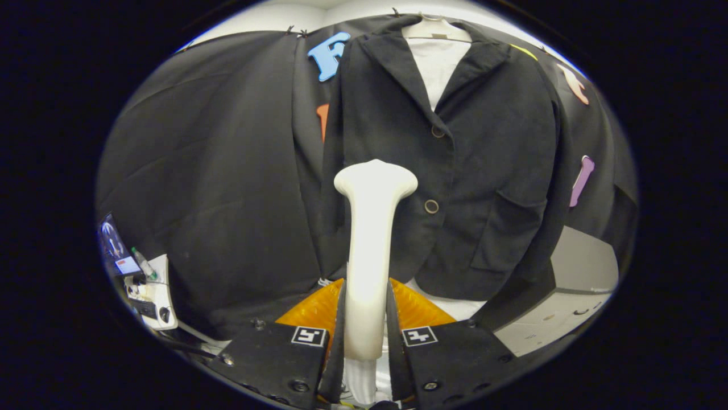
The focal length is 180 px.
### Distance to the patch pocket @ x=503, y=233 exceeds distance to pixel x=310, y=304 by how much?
about 11.6 cm

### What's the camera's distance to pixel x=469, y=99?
about 18.2 cm

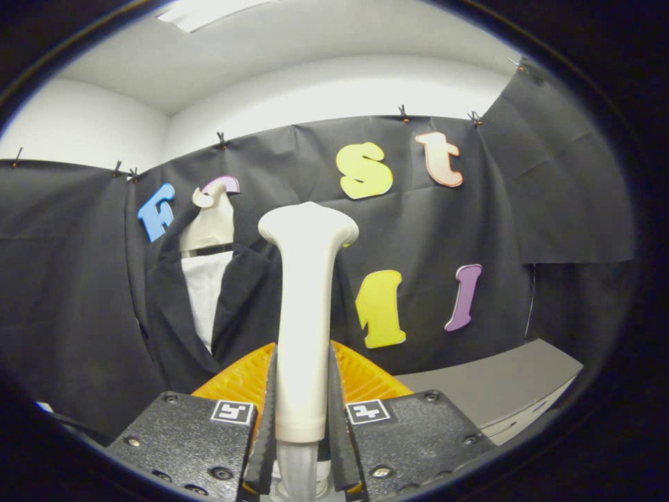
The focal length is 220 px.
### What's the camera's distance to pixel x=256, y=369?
about 9.9 cm

